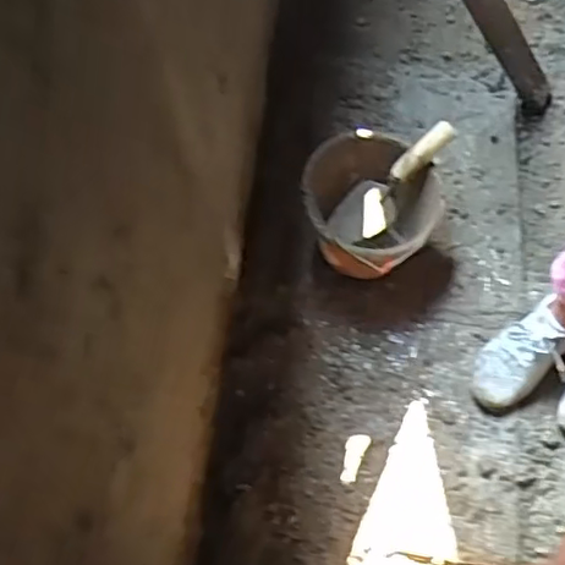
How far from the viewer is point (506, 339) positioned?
4.055ft

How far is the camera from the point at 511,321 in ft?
4.29

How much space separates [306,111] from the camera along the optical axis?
1.50 metres

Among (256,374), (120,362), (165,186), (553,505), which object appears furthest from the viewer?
(256,374)

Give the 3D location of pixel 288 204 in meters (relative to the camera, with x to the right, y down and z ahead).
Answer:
(0.013, -0.144, 1.393)

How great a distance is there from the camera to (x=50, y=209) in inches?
20.91

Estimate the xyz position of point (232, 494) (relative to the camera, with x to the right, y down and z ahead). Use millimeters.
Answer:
(-79, 350, 1244)

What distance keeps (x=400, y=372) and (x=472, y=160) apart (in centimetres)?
48.7

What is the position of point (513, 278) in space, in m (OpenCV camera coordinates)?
(0.432, -0.008, 1.360)

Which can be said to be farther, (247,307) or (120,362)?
(247,307)

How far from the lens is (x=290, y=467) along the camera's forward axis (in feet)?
4.10

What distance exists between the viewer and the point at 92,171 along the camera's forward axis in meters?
0.59

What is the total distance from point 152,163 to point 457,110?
3.206ft

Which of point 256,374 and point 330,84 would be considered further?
point 330,84

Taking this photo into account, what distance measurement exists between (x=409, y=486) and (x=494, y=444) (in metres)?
0.16

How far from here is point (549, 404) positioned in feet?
4.00

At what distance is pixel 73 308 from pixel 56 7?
0.21m

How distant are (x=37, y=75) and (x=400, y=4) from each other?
53.73 inches

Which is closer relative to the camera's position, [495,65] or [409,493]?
[409,493]

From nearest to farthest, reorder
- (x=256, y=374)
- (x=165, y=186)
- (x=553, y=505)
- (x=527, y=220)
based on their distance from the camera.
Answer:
(x=165, y=186), (x=553, y=505), (x=256, y=374), (x=527, y=220)

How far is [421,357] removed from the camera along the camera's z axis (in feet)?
4.25

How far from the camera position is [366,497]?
1.22 metres

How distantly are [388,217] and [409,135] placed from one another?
0.889 feet
